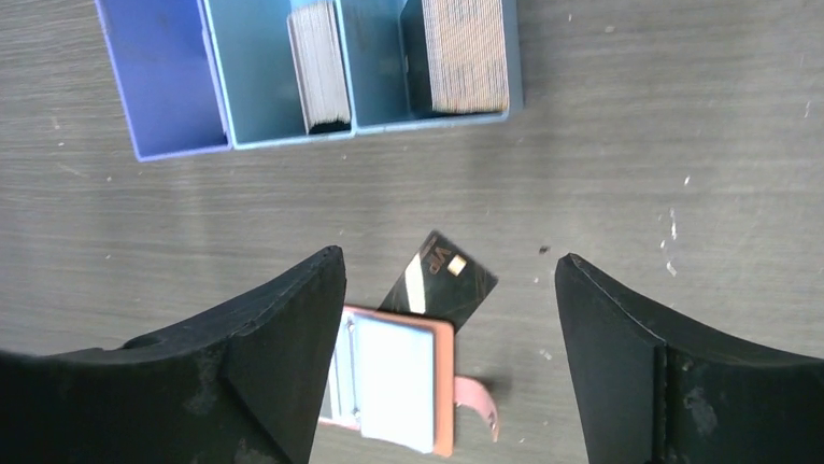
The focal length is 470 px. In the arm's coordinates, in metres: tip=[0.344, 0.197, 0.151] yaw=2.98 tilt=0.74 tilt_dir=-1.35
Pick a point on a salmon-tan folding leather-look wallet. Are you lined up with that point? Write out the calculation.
Salmon-tan folding leather-look wallet: at (397, 391)
Spot straight below the gripper: (528, 190)
Gap right in the image ≈ -0.087 m
Gap up in the image ≈ -0.150 m
Image right, in the arm's axes = (cos(yaw), sin(yaw)) = (cos(2.98), sin(2.98)) = (-0.987, 0.161)
Image up, in the arm's axes = (-sin(yaw), cos(yaw)) = (-0.161, -0.987)
Move = gap right × image right + gap up × image up = -0.087 × (-0.987, 0.161) + (-0.150) × (-0.161, -0.987) = (0.110, 0.134) m
New position = tip + move = (0.344, 0.197) + (0.110, 0.134) = (0.454, 0.331) m
Distance to move = √(0.110² + 0.134²) = 0.173 m
Lined up (within 0.02 m)? 0.173 ≥ 0.02, so no
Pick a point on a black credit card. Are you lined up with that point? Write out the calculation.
Black credit card: at (441, 289)
Spot straight below the gripper: (528, 190)
Gap right in the image ≈ -0.056 m
Gap up in the image ≈ -0.071 m
Image right, in the arm's axes = (cos(yaw), sin(yaw)) = (cos(2.98), sin(2.98)) = (-0.987, 0.161)
Image up, in the arm's axes = (-sin(yaw), cos(yaw)) = (-0.161, -0.987)
Move = gap right × image right + gap up × image up = -0.056 × (-0.987, 0.161) + (-0.071) × (-0.161, -0.987) = (0.067, 0.061) m
New position = tip + move = (0.344, 0.197) + (0.067, 0.061) = (0.411, 0.258) m
Distance to move = √(0.067² + 0.061²) = 0.091 m
Lined up (within 0.02 m)? 0.091 ≥ 0.02, so no
